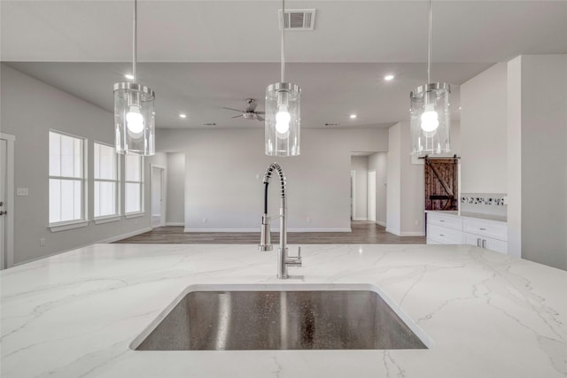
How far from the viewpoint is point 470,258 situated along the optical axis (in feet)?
4.87

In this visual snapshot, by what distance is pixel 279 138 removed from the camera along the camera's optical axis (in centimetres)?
120

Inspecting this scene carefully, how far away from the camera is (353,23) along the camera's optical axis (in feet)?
7.05

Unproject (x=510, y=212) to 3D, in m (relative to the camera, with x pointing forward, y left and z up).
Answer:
(2.92, -2.37, -0.24)

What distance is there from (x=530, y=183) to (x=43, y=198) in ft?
20.9

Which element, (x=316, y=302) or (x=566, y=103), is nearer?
(x=316, y=302)

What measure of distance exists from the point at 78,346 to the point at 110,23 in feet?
7.81

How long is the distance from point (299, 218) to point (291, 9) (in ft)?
19.0

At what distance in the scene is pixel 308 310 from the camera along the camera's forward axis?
1086 mm

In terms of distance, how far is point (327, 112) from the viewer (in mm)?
5855

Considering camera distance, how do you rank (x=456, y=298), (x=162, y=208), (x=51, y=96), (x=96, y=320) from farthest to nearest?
(x=162, y=208) > (x=51, y=96) > (x=456, y=298) > (x=96, y=320)

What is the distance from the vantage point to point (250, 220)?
7.41 meters

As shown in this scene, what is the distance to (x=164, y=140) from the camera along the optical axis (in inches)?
296

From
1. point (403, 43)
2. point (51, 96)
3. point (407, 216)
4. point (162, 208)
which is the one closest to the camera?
point (403, 43)

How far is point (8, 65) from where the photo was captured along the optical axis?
3705 millimetres

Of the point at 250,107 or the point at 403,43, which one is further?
the point at 250,107

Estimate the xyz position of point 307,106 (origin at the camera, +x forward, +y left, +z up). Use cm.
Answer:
(542, -47, 160)

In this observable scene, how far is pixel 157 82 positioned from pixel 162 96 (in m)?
0.64

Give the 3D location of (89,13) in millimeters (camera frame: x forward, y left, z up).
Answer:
(2037, 1418, 1279)

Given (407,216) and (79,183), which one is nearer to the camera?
(79,183)

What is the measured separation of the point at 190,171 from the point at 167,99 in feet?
8.69

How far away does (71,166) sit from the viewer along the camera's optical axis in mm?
5016

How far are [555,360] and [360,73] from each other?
382 centimetres
